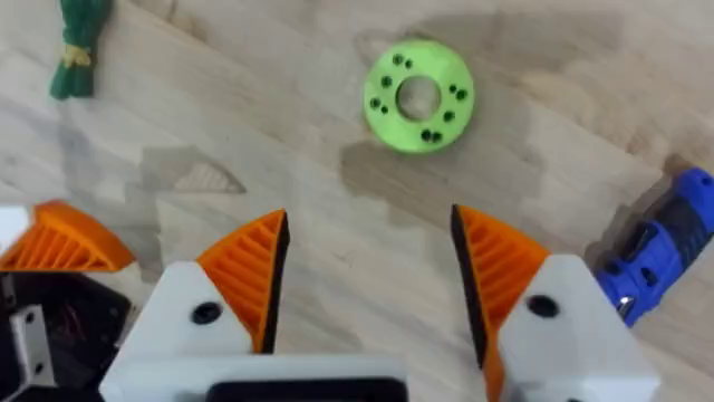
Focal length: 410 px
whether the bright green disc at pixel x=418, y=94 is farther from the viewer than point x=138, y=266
No.

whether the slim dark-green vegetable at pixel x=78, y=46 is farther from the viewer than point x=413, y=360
No.

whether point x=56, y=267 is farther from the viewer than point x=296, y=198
No.

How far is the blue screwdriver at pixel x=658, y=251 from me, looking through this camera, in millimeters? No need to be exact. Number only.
324

